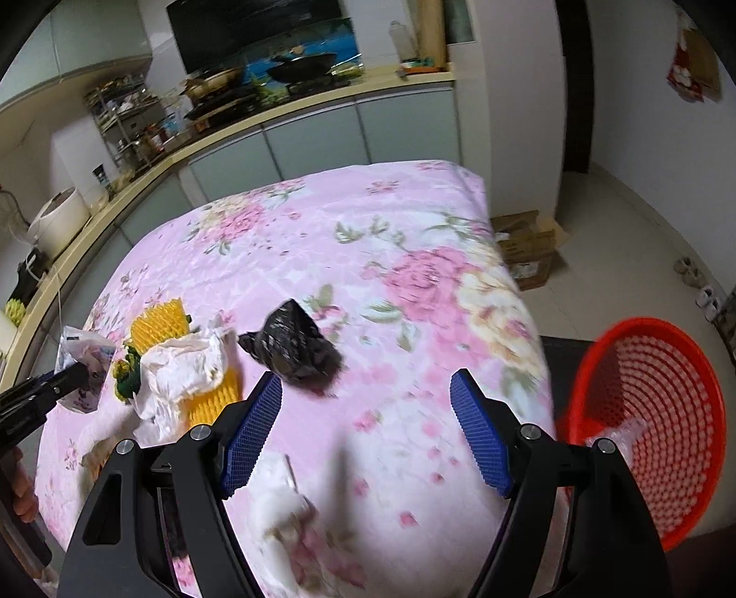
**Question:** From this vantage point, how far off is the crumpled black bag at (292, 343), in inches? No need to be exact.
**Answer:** 6 inches.

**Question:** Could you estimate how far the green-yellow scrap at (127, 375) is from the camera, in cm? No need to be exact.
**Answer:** 18 centimetres.

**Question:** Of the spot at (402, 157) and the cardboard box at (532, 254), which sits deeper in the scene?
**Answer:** The spot at (402, 157).

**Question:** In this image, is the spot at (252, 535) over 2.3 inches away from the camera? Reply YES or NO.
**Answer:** YES.

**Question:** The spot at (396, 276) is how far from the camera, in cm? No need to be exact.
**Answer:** 24 centimetres.

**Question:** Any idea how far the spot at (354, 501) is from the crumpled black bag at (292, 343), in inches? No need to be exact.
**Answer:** 4 inches.

